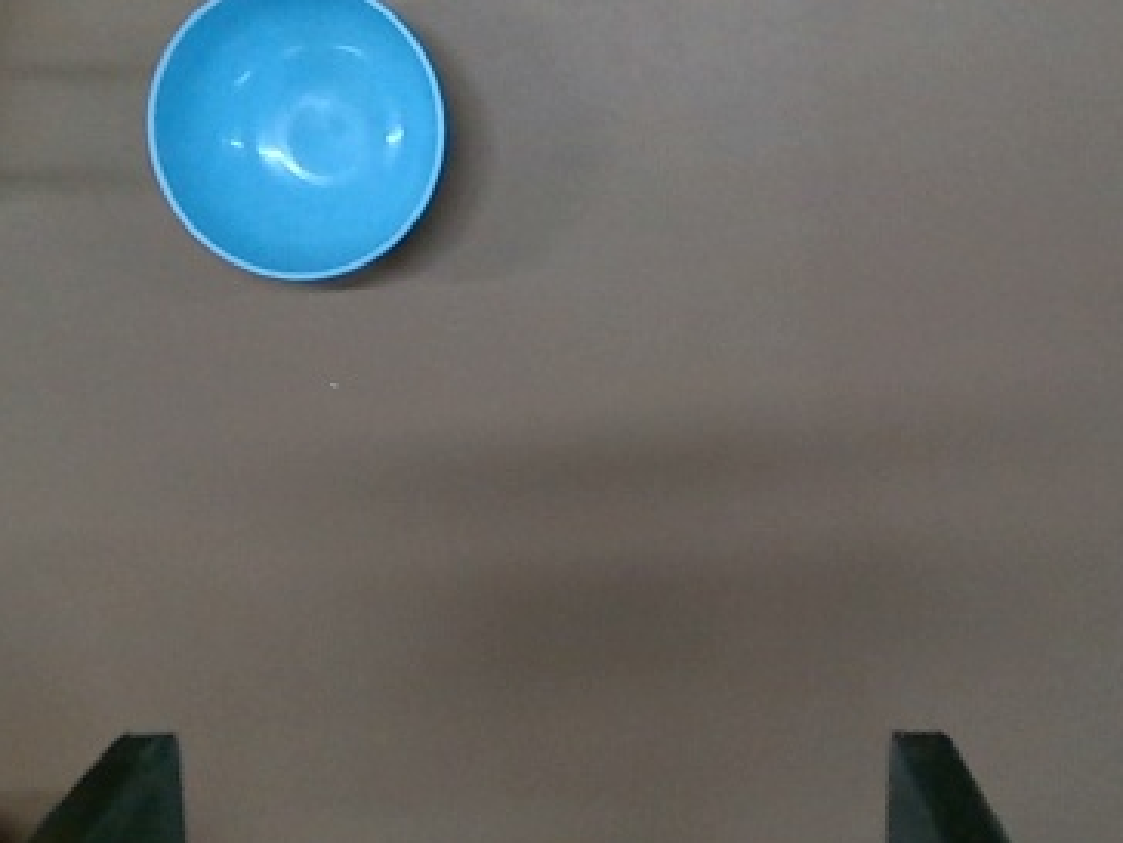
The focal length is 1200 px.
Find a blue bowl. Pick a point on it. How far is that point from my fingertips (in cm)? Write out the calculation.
Where the fingertips would meet: pixel (539, 759), depth ≈ 16.4 cm
Blue bowl: pixel (300, 115), depth ≈ 57.4 cm
Ahead = object depth - fingertip depth = 57.4 - 16.4 = 41.0 cm
Right of the fingertips ≈ -14.0 cm
Down from the fingertips ≈ -15.4 cm
Distance = sqrt(ahead^2 + right^2 + down^2) = sqrt(41.0^2 + (-14.0)^2 + (-15.4)^2) = 46.0 cm
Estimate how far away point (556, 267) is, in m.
0.582
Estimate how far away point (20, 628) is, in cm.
61.6
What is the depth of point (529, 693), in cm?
60.5
